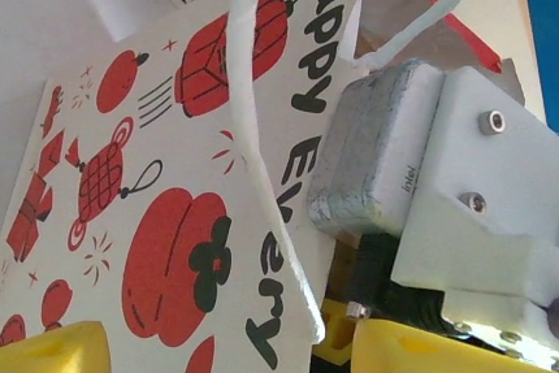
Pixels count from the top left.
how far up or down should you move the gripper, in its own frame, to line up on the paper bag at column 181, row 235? Down 22 millimeters
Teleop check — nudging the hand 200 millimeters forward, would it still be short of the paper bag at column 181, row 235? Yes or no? No
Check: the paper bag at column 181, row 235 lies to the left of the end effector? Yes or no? Yes
